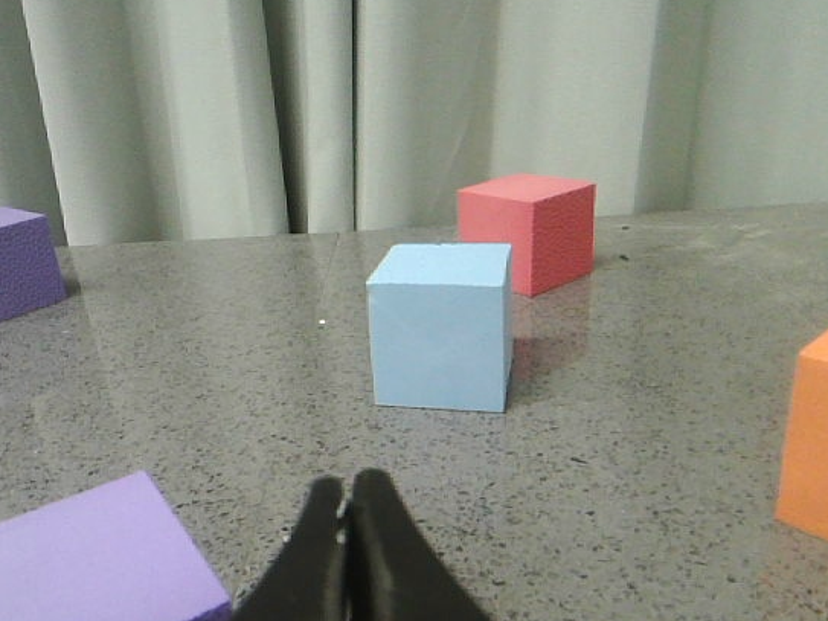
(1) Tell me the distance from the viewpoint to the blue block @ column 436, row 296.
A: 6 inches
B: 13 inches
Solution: B
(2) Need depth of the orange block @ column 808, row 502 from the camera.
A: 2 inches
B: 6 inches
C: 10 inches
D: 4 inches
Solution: C
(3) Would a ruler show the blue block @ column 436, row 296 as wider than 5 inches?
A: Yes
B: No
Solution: B
